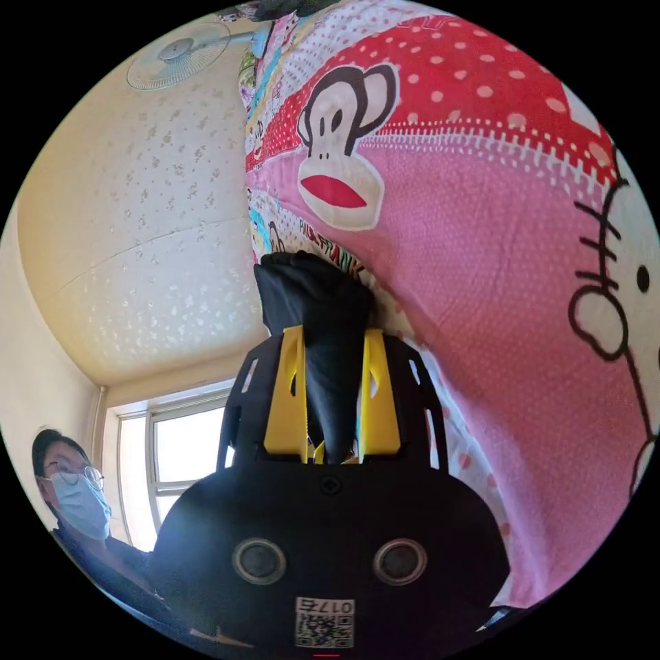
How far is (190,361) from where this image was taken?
1.581 m

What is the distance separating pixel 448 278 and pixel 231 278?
1.447 metres

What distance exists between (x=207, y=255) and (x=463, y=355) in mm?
1405

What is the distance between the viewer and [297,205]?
0.747 feet

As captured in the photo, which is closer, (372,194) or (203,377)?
(372,194)

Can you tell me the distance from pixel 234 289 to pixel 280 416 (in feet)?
4.833

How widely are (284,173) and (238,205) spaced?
965 mm

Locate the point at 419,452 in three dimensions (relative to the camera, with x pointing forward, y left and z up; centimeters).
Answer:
(5.6, -3.1, -4.1)

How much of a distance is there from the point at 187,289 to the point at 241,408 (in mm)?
1495

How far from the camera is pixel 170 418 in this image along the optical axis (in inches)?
54.61

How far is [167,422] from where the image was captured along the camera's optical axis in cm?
136.4

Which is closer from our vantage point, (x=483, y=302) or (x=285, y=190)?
(x=483, y=302)

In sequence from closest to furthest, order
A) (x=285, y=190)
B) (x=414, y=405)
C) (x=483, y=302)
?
(x=483, y=302)
(x=414, y=405)
(x=285, y=190)

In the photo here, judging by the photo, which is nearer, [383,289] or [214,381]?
[383,289]

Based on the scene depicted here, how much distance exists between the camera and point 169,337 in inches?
51.87

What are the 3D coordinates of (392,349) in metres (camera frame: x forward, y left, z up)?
(0.098, -0.033, -0.007)

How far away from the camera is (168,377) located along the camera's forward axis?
1.466m

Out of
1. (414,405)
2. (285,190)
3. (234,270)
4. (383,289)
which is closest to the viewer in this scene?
(414,405)

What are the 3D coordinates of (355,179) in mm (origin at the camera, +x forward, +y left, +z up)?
(103, -18, 105)

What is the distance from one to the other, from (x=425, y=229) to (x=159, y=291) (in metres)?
1.622

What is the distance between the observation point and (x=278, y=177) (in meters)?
0.272

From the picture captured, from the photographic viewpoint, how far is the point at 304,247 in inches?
9.97

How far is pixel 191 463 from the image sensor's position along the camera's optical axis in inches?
45.52
